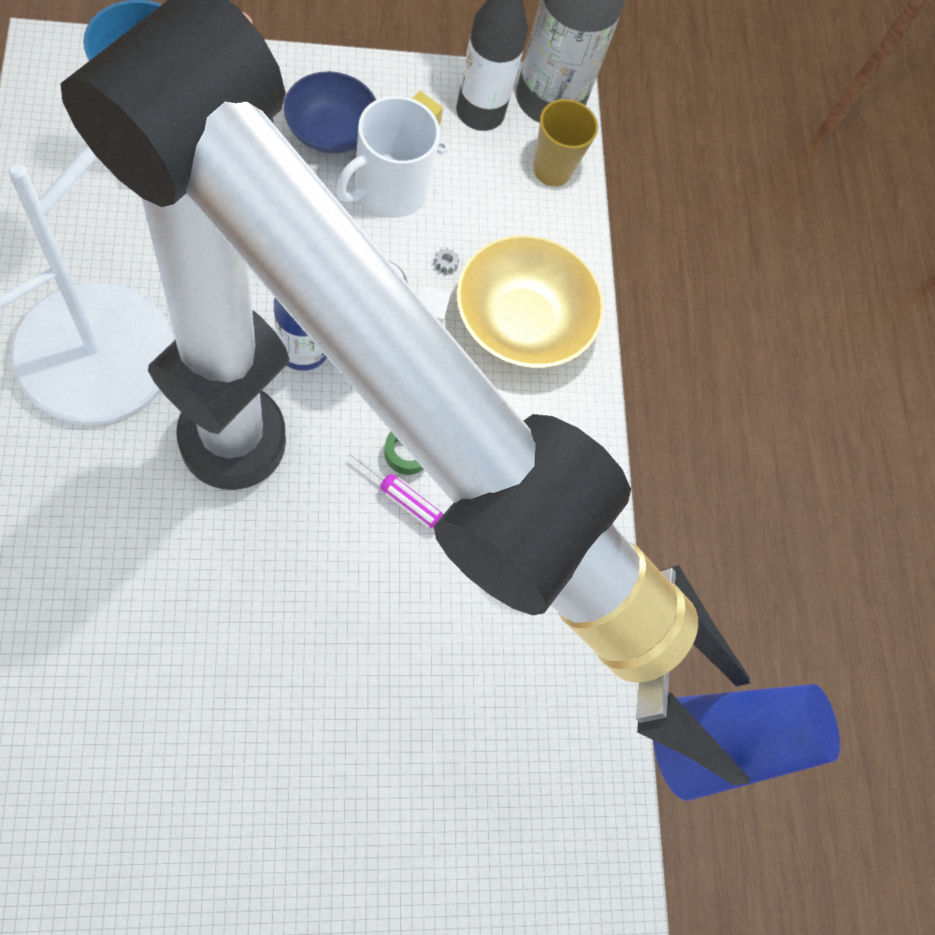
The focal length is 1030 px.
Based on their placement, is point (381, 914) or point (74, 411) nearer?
point (381, 914)

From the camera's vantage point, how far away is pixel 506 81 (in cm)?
115.6

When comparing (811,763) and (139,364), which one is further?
(139,364)

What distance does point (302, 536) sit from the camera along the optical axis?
3.368 feet

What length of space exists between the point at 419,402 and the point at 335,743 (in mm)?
504

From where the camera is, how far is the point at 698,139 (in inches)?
81.37

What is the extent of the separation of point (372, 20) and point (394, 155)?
101.2cm

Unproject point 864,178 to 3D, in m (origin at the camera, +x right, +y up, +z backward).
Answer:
(0.808, 0.589, -2.095)

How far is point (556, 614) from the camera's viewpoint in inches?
40.83

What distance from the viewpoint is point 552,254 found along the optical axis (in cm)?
115.0

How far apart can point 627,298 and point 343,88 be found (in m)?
0.851

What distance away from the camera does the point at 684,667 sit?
1.685 meters

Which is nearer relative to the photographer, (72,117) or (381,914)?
(72,117)

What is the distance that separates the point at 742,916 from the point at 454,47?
1.660m

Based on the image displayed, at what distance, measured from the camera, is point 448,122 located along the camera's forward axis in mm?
1226

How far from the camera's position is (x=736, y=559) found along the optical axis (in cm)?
176.4

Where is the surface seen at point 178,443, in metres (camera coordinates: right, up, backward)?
(-0.283, 0.023, -1.008)
